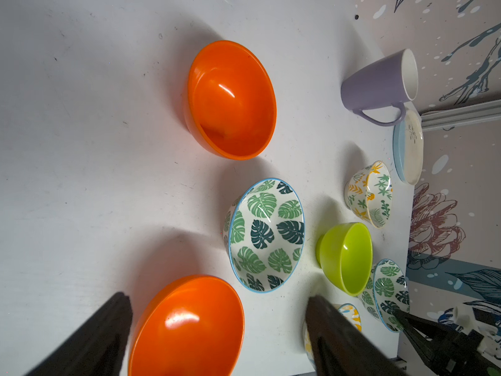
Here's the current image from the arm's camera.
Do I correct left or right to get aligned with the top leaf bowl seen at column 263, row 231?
Right

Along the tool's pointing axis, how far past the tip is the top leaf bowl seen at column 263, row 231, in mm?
168 millimetres

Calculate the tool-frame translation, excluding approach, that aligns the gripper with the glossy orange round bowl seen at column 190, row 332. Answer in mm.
Left by 33 millimetres; down by 146 millimetres

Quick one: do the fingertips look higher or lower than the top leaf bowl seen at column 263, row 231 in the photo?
Lower

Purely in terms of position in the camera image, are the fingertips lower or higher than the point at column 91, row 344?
Higher

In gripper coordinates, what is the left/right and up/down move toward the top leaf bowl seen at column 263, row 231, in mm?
Right by 57 millimetres; down by 96 millimetres

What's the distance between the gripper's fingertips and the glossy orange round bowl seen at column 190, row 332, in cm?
16.6 centimetres

